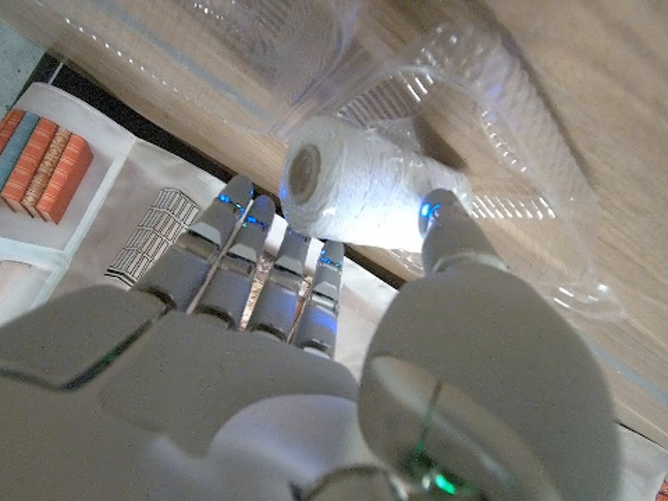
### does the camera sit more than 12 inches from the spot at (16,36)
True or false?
True.

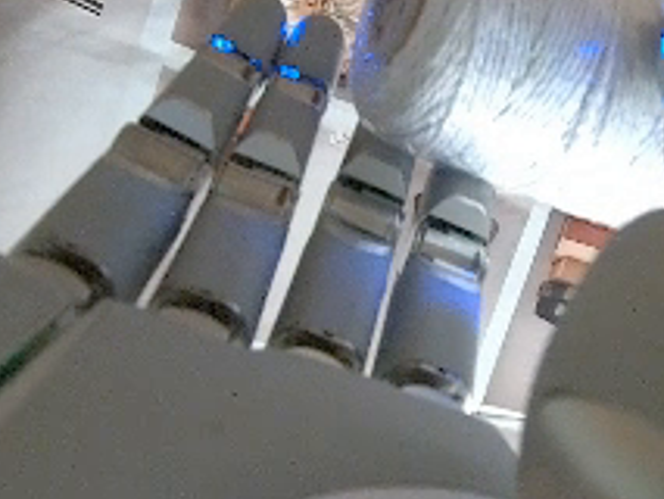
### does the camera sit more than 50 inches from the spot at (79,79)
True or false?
False.

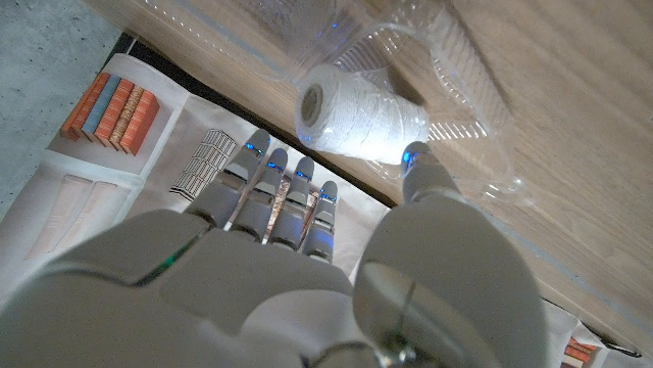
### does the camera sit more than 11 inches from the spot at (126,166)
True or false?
True.

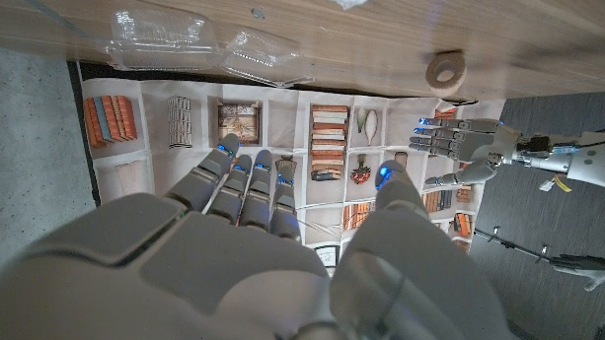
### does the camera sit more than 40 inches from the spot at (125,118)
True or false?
False.

